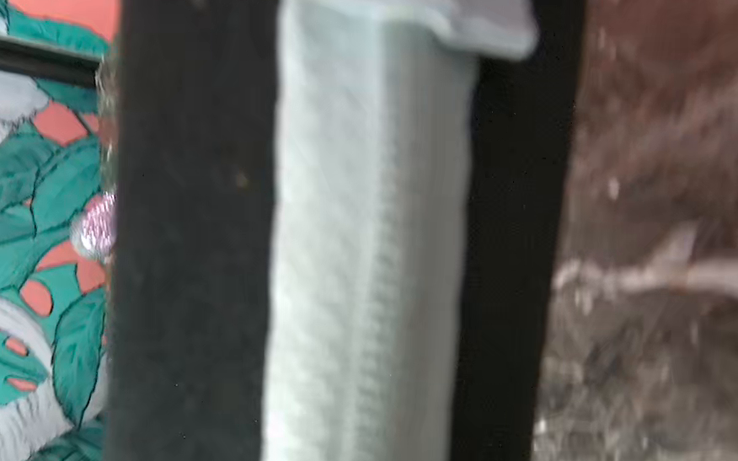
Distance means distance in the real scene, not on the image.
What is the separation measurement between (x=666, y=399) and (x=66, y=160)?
0.757 metres

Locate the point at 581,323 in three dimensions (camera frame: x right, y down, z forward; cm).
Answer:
(6.4, 2.8, 18.4)

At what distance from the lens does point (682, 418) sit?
0.159 metres

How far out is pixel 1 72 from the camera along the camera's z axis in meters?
0.708

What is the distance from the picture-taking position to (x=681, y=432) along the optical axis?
159mm

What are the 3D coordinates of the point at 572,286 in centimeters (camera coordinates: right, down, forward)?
(6.2, 1.8, 18.8)

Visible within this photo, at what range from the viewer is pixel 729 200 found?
15.9 centimetres

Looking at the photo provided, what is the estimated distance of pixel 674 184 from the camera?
17.0 centimetres

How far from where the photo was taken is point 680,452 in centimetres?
15.8

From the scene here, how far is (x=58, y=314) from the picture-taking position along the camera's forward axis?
665 mm

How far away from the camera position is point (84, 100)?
77.1 cm

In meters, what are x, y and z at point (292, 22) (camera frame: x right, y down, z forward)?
(-0.007, -0.015, 0.049)

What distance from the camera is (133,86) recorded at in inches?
1.89
